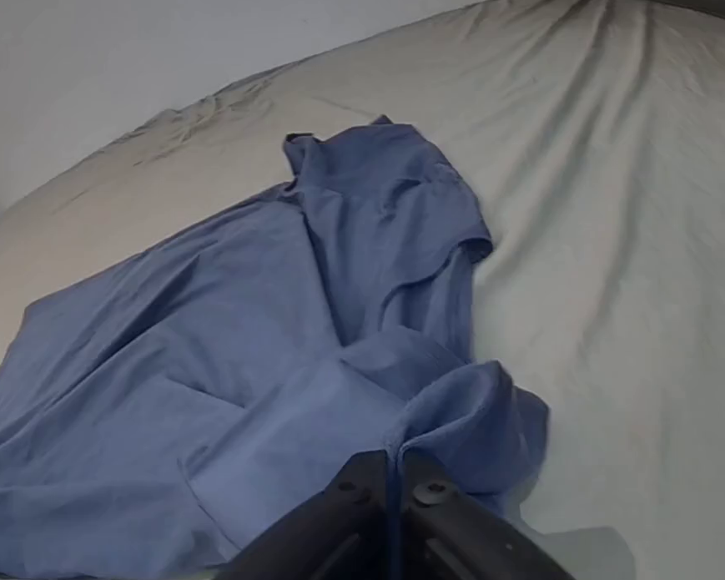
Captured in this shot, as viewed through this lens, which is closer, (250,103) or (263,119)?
(263,119)

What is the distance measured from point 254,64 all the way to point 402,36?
1.436 feet

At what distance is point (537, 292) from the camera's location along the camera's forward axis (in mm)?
326

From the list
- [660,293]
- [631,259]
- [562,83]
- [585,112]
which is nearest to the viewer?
[660,293]

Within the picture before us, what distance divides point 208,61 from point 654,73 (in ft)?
3.748

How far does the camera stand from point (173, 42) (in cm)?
115.0

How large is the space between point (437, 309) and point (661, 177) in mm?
249

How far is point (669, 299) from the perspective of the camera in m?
0.276

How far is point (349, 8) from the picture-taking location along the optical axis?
1.150 m

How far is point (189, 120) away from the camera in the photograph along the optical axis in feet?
3.640

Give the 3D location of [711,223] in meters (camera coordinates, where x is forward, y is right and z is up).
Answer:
(0.304, 0.274, 0.049)

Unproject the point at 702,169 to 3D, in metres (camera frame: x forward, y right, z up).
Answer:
(0.351, 0.311, 0.106)

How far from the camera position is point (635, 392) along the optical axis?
0.242m

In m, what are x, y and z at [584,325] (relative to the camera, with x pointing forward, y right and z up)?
(0.289, 0.145, -0.025)

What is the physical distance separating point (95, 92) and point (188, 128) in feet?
1.521

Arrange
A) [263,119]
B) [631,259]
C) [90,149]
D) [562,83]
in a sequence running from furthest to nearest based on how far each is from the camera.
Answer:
[90,149] > [263,119] > [562,83] > [631,259]

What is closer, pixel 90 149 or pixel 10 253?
pixel 10 253

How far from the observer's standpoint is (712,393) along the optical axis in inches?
8.62

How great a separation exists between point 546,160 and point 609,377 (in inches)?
10.43

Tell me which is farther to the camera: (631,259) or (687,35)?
(687,35)

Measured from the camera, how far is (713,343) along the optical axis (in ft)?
0.785

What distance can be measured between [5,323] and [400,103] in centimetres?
73.1

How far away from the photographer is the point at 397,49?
0.965 m
